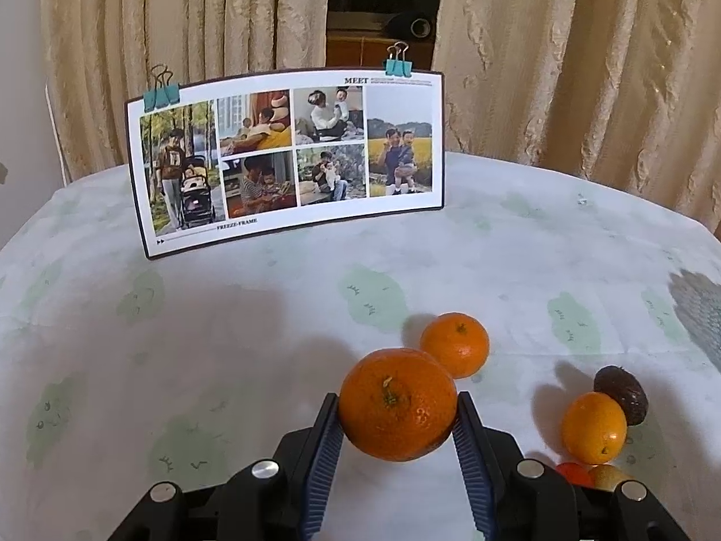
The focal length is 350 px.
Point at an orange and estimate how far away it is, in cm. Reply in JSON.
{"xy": [396, 403], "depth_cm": 10.1}
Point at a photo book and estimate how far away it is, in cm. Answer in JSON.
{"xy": [265, 151], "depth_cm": 26.3}
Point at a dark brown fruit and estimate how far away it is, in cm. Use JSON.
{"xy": [613, 379], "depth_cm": 17.7}
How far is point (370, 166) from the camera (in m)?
0.307
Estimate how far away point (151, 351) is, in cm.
19.1
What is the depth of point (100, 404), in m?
0.156
